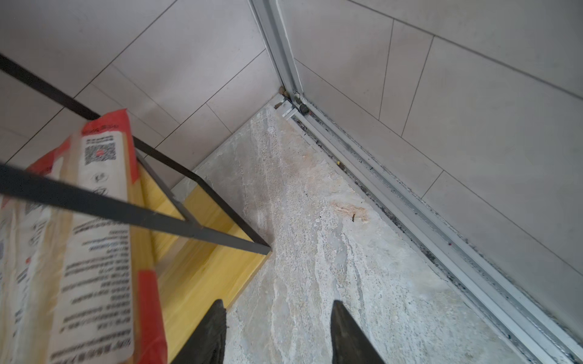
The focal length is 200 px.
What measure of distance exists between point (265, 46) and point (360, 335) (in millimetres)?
411

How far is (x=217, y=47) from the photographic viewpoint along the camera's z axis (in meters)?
0.325

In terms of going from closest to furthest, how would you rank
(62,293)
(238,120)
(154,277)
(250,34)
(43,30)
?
(62,293) < (154,277) < (43,30) < (250,34) < (238,120)

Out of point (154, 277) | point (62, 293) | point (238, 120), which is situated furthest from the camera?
point (238, 120)

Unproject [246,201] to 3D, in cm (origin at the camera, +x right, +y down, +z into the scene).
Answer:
(-6.4, 1.4, 36.2)

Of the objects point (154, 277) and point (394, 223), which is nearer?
point (154, 277)

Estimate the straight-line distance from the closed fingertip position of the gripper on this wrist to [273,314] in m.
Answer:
0.222

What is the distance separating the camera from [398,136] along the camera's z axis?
260 mm

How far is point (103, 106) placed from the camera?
0.986 ft

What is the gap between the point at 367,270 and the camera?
26.5 cm

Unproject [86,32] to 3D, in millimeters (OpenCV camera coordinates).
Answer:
(-235, -180, 245)

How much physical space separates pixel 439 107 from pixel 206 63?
0.328 metres

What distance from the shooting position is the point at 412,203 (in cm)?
31.3

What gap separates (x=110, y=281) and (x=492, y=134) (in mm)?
290

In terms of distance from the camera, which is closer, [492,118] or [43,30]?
[492,118]

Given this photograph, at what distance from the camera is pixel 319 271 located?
28.4 cm

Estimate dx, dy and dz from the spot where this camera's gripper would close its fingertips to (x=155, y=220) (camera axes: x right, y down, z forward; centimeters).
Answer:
(-8.3, -3.4, 3.8)

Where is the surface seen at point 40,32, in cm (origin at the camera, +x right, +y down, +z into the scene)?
(-26.9, -16.7, 22.7)

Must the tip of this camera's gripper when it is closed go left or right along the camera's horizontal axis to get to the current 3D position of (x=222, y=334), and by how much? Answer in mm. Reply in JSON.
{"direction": "left", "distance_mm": 25}

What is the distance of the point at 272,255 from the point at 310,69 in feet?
0.963

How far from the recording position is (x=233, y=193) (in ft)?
1.237

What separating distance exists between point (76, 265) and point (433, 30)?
28.4 centimetres

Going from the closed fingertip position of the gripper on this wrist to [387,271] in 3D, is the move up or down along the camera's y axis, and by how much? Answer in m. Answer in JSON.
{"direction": "down", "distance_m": 0.042}

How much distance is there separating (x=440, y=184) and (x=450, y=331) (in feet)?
0.504

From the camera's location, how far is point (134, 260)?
145 mm

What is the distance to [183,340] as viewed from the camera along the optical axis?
0.320 m

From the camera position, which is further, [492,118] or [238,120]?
[238,120]
